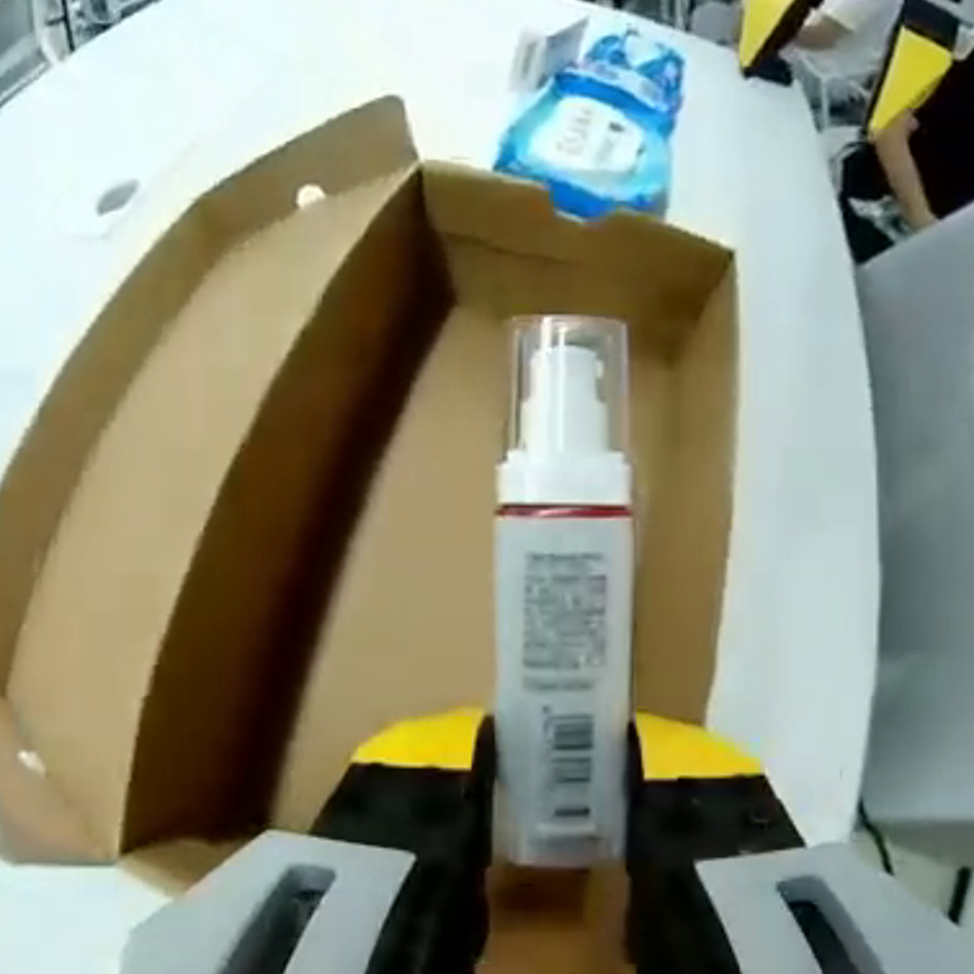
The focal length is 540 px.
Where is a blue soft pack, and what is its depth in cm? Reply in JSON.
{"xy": [599, 119], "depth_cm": 35.8}
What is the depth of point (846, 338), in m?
0.365
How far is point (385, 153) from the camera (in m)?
0.220
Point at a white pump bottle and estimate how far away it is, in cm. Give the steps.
Pixel: (560, 614)
Opposite edges: (496, 593), (632, 593)
Size in the image = 632 − 496 = 136 px
Actual size ≈ 2.6 cm
Distance = focal length × actual size ÷ size in the image = 540 × 2.6 ÷ 136 = 10.3 cm
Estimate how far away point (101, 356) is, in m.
0.206
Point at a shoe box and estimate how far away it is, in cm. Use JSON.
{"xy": [354, 485], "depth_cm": 23.6}
